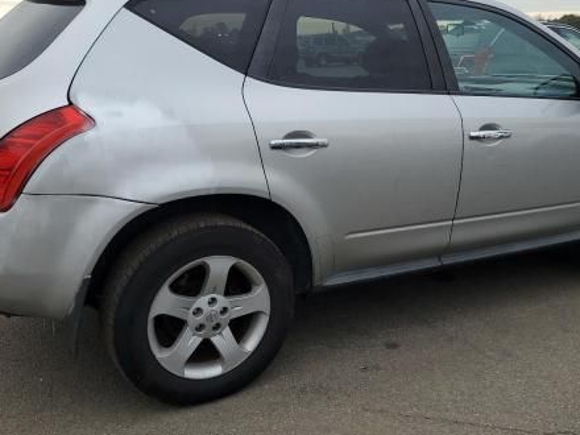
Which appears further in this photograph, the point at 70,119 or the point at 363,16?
the point at 363,16

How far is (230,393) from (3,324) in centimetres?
150

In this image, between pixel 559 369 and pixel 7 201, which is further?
pixel 559 369

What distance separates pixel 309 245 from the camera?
3086mm

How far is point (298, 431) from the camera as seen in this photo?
274cm

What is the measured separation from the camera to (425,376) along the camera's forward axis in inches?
124

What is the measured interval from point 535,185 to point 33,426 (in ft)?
8.49

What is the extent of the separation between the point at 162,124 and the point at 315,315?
166 centimetres

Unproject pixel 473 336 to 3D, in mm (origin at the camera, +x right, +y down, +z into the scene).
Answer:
(926, 600, 3557)

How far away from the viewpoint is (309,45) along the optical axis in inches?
121

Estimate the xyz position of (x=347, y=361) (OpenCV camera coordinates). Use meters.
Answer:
(0.27, 0.68, 3.33)

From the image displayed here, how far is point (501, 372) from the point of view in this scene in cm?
317

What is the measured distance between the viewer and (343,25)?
3178 millimetres

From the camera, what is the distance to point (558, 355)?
3.32 metres

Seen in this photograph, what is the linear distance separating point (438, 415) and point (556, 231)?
60.3 inches

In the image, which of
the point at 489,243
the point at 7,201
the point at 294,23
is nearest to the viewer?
the point at 7,201

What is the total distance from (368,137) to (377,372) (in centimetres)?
106

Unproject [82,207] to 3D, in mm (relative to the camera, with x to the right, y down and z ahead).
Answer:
(-739, -36, 2539)

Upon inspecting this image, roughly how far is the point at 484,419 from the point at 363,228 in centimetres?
95

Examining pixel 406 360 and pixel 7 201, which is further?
pixel 406 360

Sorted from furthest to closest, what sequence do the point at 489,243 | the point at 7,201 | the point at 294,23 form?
1. the point at 489,243
2. the point at 294,23
3. the point at 7,201

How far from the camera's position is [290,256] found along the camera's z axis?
10.4ft

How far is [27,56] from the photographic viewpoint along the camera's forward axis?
8.90 feet
